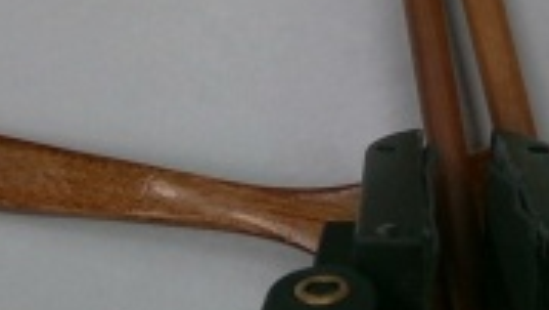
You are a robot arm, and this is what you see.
**Question:** Quick check: how far is the spot at (56, 244) from the wooden spoon located at (16, 170)?
a. 1.5 centimeters
b. 3.0 centimeters
**Answer:** a.

**Question:** Estimate the camera's range to the wooden spoon located at (16, 170).
a. 6.9 centimeters
b. 12.9 centimeters
**Answer:** b.

**Question:** Looking at this photo, what's the depth of the spot at (56, 244)?
a. 6.6 centimeters
b. 13.1 centimeters
c. 9.3 centimeters
**Answer:** b.

**Question:** Report the depth value at the spot at (13, 302).
a. 18.6 centimeters
b. 12.8 centimeters
**Answer:** b.

**Question:** Please compare the spot at (467, 108) and the spot at (157, 7) and say which is nearer to the camera.
a. the spot at (157, 7)
b. the spot at (467, 108)
**Answer:** b.

